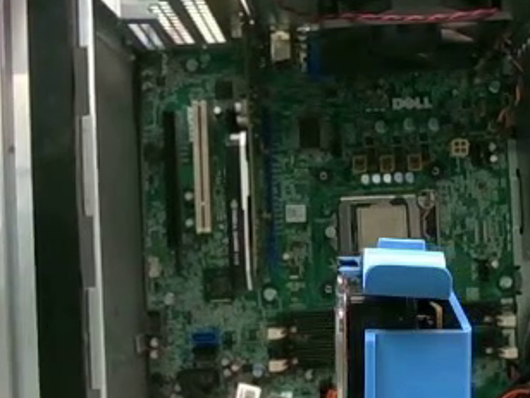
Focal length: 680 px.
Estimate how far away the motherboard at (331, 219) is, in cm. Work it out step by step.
Physical size ≈ 24.3 cm
Edges: (145, 225), (511, 215)
Apparent size = √((511 - 145)² + (225 - 215)²) = 366 px
Distance = focal length × physical size / apparent size = 680 × 24.3 / 366 = 45.1 cm
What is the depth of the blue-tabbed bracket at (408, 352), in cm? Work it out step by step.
Physical size ≈ 2.0 cm
Edges: (364, 353), (471, 352)
Apparent size = √((471 - 364)² + (353 - 352)²) = 107 px
Distance = focal length × physical size / apparent size = 680 × 2.0 / 107 = 12.7 cm
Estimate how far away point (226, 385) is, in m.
0.440
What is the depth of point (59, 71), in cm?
29.6
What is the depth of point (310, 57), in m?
0.434
